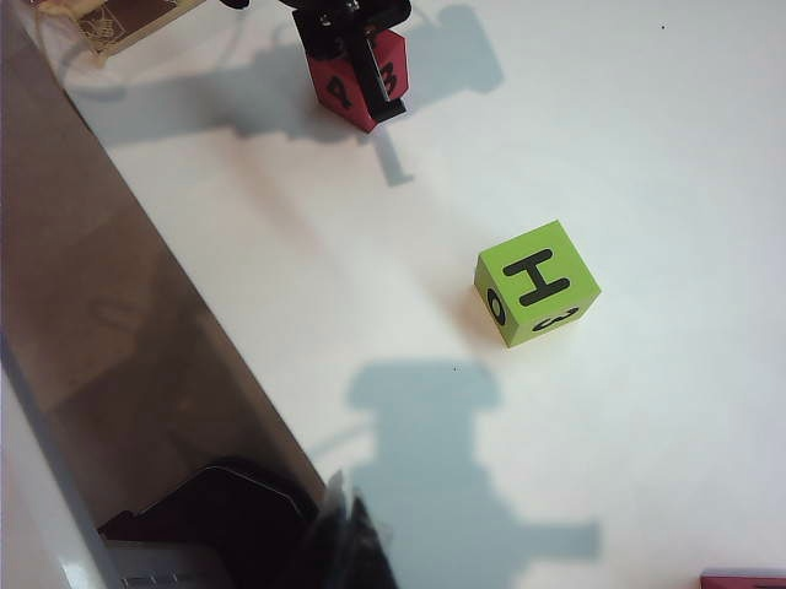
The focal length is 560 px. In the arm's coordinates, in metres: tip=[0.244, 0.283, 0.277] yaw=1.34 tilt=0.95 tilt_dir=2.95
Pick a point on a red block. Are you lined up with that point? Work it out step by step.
Red block: at (334, 79)
Going straight down, the gripper lands at: (411, 522)
Error right in the picture ≈ -0.054 m
Error up in the picture ≈ 0.281 m
Picture right, in the arm's axes = (cos(yaw), sin(yaw)) = (cos(1.34), sin(1.34)) = (0.229, 0.973)
Picture up, in the arm's axes = (-sin(yaw), cos(yaw)) = (-0.973, 0.229)
Move = error right · picture right + error up · picture up = -0.054 · (0.229, 0.973) + 0.281 · (-0.973, 0.229) = (-0.286, 0.012) m
Goal = tip + move = (0.244, 0.283) + (-0.286, 0.012) = (-0.042, 0.295) m
Distance to move = √((-0.286)² + 0.012²) = 0.286 m
Lined up (within 0.02 m)? 0.286 ≥ 0.02, so no
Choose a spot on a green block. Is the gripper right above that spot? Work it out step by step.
Green block: at (536, 285)
Going straight down, the gripper lands at: (411, 522)
Error right in the picture ≈ 0.071 m
Error up in the picture ≈ 0.125 m
Picture right, in the arm's axes = (cos(yaw), sin(yaw)) = (cos(1.34), sin(1.34)) = (0.229, 0.973)
Picture up, in the arm's axes = (-sin(yaw), cos(yaw)) = (-0.973, 0.229)
Move = error right · picture right + error up · picture up = 0.071 · (0.229, 0.973) + 0.125 · (-0.973, 0.229) = (-0.105, 0.098) m
Goal = tip + move = (0.244, 0.283) + (-0.105, 0.098) = (0.139, 0.381) m
Distance to move = √((-0.105)² + 0.098²) = 0.144 m
Lined up (within 0.02 m)? 0.144 ≥ 0.02, so no
